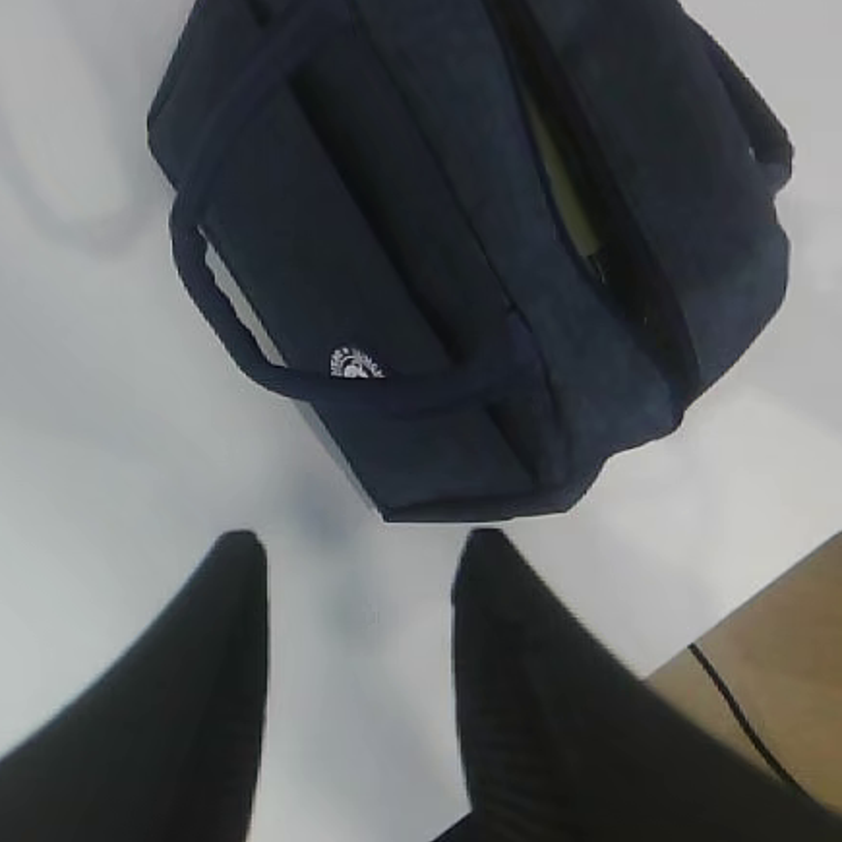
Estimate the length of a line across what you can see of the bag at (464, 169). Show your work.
True span ≈ 19.4 cm
Edges: (229, 350), (678, 6)
Span in the image = √((678 − 229)² + (350 − 6)²) = 566 px
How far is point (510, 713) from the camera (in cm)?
8.9
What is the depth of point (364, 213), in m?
0.328
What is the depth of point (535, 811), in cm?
7.9
